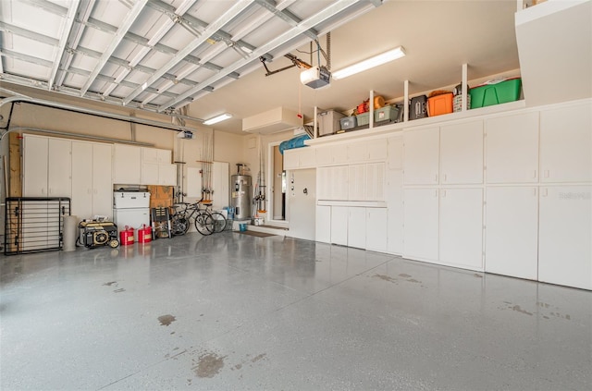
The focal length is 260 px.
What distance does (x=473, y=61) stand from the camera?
13.2 feet

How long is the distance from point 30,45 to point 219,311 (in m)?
4.12

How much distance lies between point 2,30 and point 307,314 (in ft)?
15.3

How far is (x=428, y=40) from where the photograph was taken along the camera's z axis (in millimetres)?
3498

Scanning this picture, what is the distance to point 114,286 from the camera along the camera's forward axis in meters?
3.38

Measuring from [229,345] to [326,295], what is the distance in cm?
139

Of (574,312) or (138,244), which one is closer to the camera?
(574,312)

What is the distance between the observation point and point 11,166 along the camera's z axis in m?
5.18

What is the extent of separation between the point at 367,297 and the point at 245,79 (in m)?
4.05

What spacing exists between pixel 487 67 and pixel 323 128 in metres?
3.20

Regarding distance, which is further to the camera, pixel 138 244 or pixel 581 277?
pixel 138 244

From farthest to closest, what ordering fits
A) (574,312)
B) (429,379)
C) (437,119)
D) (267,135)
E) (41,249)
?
(267,135), (41,249), (437,119), (574,312), (429,379)

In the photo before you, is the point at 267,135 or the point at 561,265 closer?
the point at 561,265

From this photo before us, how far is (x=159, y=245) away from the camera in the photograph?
6004 mm

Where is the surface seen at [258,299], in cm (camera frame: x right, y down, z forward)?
(-43, 120, 300)

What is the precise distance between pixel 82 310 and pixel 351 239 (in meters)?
4.74

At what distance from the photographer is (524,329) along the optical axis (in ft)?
7.76

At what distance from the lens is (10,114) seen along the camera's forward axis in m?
5.18

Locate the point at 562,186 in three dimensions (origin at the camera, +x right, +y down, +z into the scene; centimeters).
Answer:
(362, -13, 351)

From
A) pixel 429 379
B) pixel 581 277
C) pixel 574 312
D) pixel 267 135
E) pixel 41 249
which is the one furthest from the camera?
pixel 267 135

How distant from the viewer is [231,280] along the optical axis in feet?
11.9

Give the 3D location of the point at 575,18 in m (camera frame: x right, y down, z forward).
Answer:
(2.21, -1.39, 2.04)

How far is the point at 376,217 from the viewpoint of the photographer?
550 centimetres
